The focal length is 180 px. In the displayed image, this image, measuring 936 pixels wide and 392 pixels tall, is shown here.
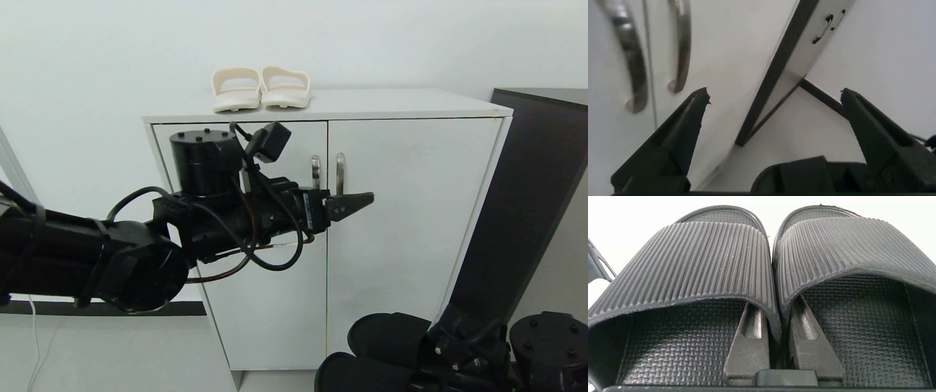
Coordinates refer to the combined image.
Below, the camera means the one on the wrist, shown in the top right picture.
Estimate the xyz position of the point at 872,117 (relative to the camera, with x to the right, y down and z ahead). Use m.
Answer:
(0.060, 0.010, 0.095)

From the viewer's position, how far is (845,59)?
936 mm

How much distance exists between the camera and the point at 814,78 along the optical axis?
42.13 inches

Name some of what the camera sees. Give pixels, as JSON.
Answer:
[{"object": "handles", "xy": [681, 46]}]

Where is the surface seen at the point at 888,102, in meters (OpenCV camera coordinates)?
(0.678, 0.017, 0.928)

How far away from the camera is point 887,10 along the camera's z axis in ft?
2.511

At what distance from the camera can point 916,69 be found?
0.811m

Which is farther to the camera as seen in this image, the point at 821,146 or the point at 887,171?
the point at 821,146

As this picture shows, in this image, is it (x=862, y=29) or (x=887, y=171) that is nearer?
(x=887, y=171)

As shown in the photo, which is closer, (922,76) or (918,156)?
(918,156)

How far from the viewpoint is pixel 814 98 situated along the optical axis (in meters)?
1.161

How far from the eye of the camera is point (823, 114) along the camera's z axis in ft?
3.596

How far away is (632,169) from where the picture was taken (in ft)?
0.219

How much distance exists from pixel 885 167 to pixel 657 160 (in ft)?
0.326

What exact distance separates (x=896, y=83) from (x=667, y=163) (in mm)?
1074

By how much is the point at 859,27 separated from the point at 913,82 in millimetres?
371

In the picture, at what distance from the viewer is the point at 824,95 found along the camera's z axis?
1.089m

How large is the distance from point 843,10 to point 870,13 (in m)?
0.155
